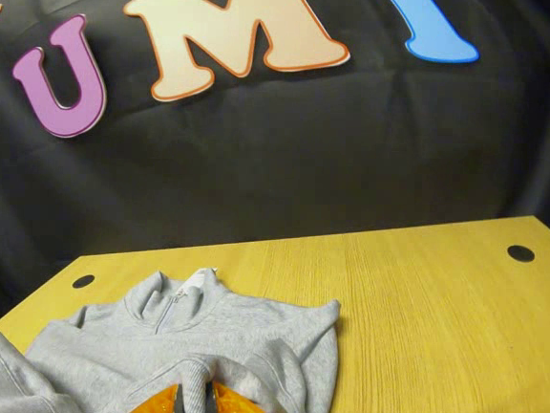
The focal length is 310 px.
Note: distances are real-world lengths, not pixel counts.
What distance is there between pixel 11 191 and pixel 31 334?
50.5 cm

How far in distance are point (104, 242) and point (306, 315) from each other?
55.9cm

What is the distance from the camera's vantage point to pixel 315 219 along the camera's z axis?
608 millimetres

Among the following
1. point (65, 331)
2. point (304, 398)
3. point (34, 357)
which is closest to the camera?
point (304, 398)

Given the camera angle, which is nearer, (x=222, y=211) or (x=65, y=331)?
(x=65, y=331)

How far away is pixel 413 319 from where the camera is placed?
339 mm

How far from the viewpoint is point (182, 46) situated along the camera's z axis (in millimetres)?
486

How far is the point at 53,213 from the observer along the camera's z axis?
2.076 feet

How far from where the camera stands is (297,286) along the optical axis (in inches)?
17.84

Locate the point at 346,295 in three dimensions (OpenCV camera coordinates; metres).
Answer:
(0.106, 0.137, 0.413)

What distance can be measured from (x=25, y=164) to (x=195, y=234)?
49.4cm

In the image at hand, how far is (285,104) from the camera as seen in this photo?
0.53 m

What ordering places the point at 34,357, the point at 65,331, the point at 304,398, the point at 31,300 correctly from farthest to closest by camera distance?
the point at 31,300 → the point at 65,331 → the point at 34,357 → the point at 304,398

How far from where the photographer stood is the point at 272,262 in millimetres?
539

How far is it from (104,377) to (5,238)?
727 mm

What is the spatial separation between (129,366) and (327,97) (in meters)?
0.56

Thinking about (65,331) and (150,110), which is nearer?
(65,331)

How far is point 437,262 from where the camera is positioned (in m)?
0.46

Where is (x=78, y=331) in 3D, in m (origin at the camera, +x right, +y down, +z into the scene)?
(-0.274, 0.199, 0.336)

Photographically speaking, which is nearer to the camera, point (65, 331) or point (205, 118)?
point (65, 331)

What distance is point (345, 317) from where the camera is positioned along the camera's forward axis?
0.36 m

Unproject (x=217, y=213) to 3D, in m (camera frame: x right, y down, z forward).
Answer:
(-0.117, 0.016, 0.616)

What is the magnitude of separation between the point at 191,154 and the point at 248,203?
155mm
